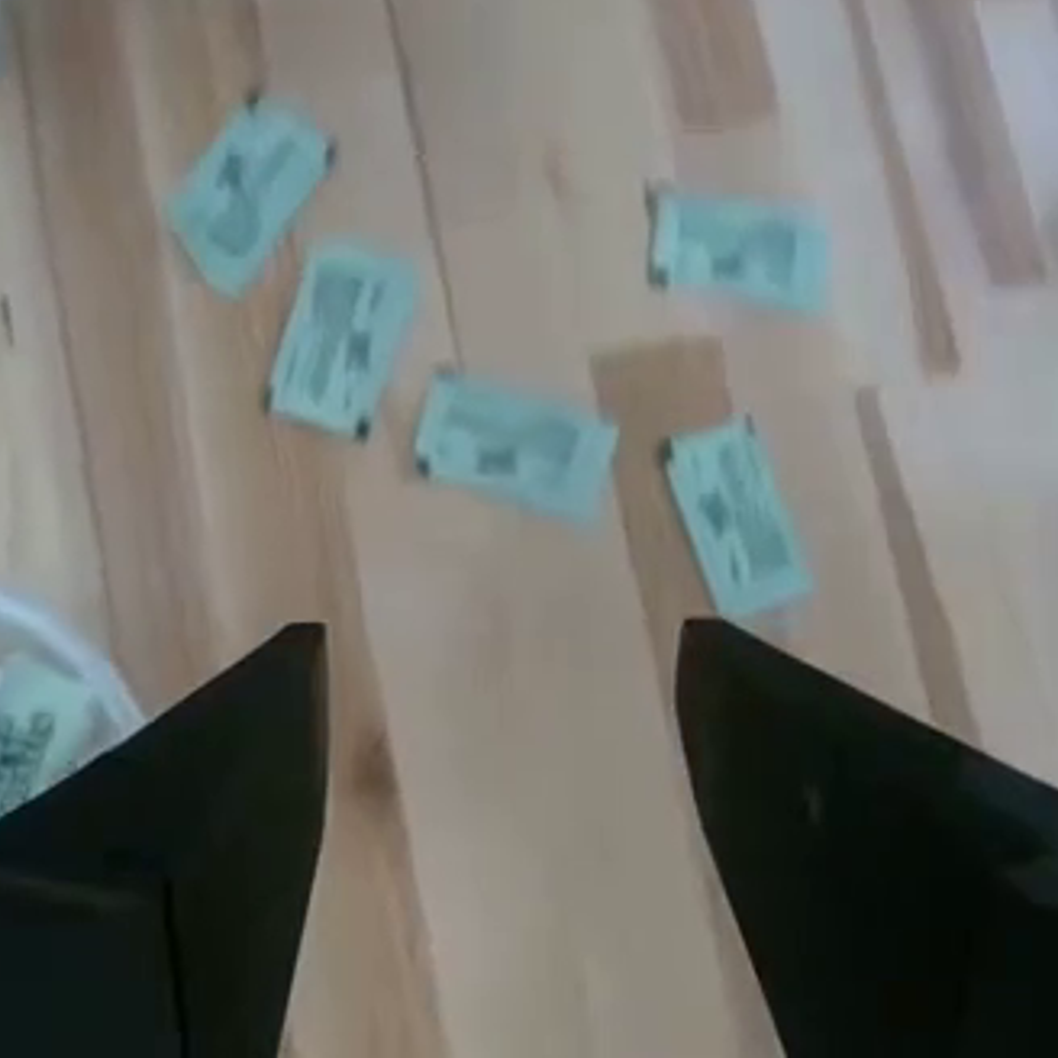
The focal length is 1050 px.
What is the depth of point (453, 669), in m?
0.33
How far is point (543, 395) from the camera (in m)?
0.34
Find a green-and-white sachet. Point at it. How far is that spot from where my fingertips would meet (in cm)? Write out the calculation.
Where the fingertips would meet: pixel (516, 669), depth ≈ 11.0 cm
Green-and-white sachet: pixel (717, 462), depth ≈ 34.8 cm
Forward = object depth - fingertip depth = 34.8 - 11.0 = 23.8 cm
Right of the fingertips ≈ 8.9 cm
Down from the fingertips ≈ -2.7 cm
Distance = √(forward² + right² + down²) = √(23.8² + 8.9² + (-2.7)²) = 25.6 cm
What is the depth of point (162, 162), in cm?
33.9
